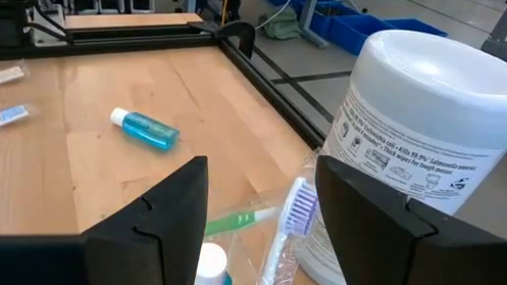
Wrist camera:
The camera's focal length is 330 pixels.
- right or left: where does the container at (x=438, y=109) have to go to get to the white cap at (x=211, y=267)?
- Left.
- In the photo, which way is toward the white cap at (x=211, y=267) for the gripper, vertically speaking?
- Down.
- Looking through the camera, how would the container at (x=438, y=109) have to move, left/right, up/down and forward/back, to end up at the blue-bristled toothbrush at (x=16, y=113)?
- Left: 38.4 cm, down: 0.3 cm and forward: 23.4 cm.
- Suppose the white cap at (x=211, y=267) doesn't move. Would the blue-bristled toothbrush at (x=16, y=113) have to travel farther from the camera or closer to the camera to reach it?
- Closer.
